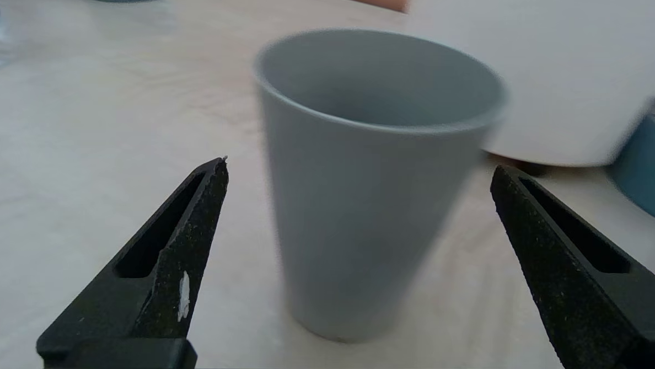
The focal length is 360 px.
camera-to-surface at (x=264, y=360) distance:
15.6 cm
camera-to-surface at (x=568, y=217) distance:
10.2 cm
camera-to-surface at (x=334, y=45) distance:
13.5 cm
camera-to-surface at (x=74, y=115) distance:
31.4 cm
camera-to-surface at (x=354, y=161) distance:
9.1 cm
camera-to-surface at (x=171, y=32) distance:
49.1 cm
